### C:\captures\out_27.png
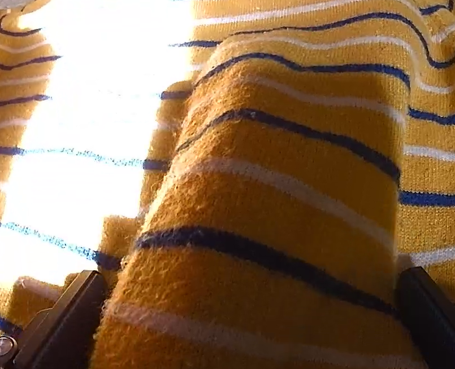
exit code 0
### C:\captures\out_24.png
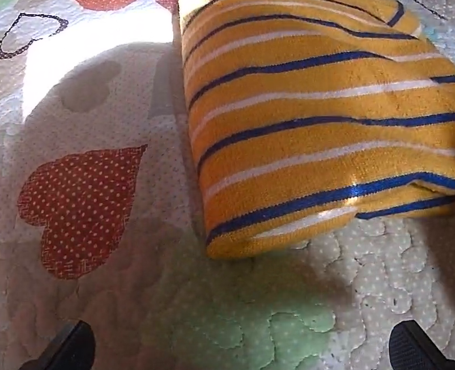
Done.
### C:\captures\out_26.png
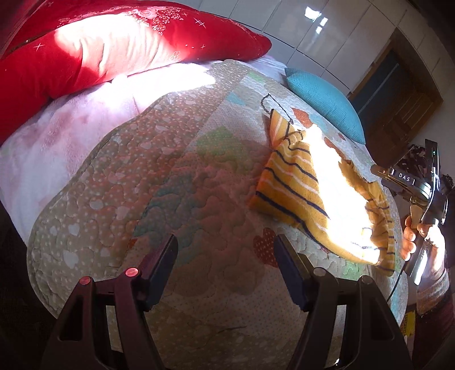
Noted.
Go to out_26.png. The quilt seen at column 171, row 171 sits 18.5 centimeters from the camera.
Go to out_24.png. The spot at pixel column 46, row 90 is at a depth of 28.5 centimeters.
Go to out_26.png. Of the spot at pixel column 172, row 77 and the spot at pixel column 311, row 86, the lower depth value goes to the spot at pixel column 172, row 77.
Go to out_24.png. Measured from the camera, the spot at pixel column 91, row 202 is 20.3 centimeters away.
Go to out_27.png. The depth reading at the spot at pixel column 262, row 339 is 7.3 centimeters.
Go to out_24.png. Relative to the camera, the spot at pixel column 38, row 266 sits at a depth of 17.5 centimeters.
